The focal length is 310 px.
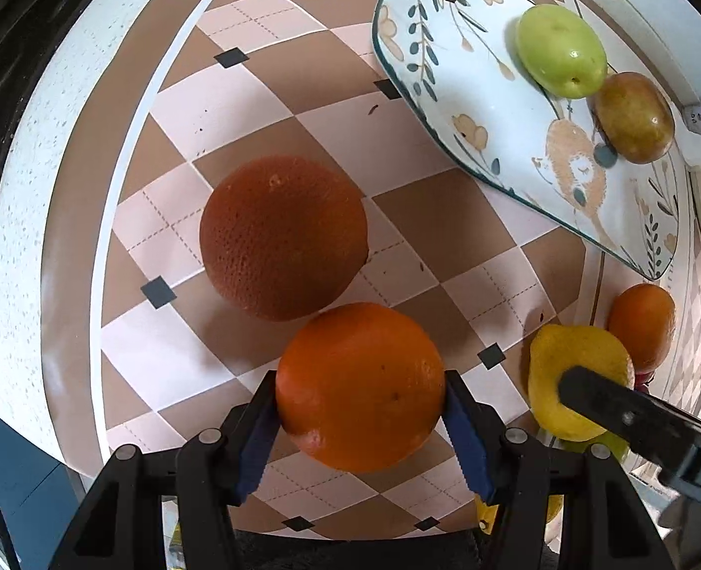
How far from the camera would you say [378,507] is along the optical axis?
14.4 cm

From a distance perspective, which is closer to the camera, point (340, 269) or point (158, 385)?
point (340, 269)

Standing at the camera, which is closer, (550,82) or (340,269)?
(340,269)

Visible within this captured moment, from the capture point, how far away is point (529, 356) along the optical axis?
0.497 feet

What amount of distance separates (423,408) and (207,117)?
0.152 m

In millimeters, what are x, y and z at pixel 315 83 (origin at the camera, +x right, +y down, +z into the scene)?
(-18, -98, 124)

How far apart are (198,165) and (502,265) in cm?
15.6

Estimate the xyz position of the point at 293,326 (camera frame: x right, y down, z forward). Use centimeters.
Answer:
(-2.5, 1.8, 13.1)

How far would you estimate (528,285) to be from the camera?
14.8 centimetres

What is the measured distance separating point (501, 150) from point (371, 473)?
18.2cm

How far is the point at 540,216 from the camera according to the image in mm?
147

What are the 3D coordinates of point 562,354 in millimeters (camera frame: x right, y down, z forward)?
(100, 32, 116)

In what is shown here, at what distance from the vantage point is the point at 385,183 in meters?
0.133

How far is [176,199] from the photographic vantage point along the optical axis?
0.119 m

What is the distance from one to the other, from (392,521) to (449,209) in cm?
18.5

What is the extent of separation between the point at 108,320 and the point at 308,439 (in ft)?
0.382

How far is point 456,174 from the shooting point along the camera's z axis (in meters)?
0.137

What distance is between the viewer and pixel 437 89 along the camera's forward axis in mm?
123

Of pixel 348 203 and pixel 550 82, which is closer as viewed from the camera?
pixel 348 203

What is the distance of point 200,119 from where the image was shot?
0.385 ft

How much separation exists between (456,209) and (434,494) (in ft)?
0.540

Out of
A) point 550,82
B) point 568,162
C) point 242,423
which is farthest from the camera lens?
point 568,162

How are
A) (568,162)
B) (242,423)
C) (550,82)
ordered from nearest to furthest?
(242,423)
(550,82)
(568,162)
